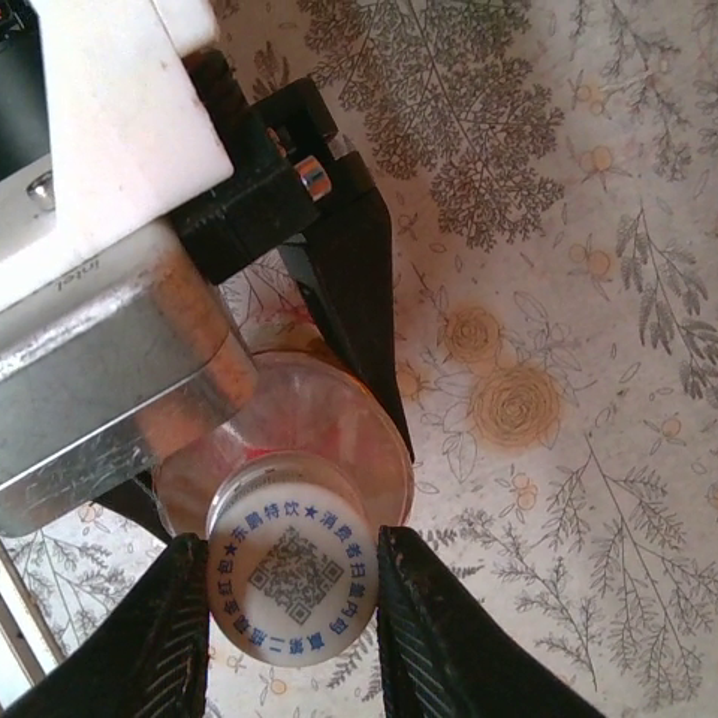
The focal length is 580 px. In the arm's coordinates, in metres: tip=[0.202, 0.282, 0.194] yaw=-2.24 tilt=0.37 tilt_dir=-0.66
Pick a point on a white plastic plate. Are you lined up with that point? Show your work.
White plastic plate: at (99, 90)
Spot straight below the gripper: (291, 559)
Gap right in the image ≈ -0.019 m
Gap up in the image ≈ 0.064 m
Image right, in the arm's axes = (cos(yaw), sin(yaw)) = (cos(-2.24), sin(-2.24)) = (-0.620, -0.784)
Image up, in the arm's axes = (-sin(yaw), cos(yaw)) = (0.784, -0.620)
Move = gap right · image right + gap up · image up = -0.019 · (-0.620, -0.784) + 0.064 · (0.784, -0.620) = (0.062, -0.025) m
Goal = tip + move = (0.202, 0.282) + (0.062, -0.025) = (0.264, 0.257) m
Length of the move = √(0.062² + (-0.025)²) = 0.067 m
Lined up (within 0.02 m)? 0.067 ≥ 0.02, so no
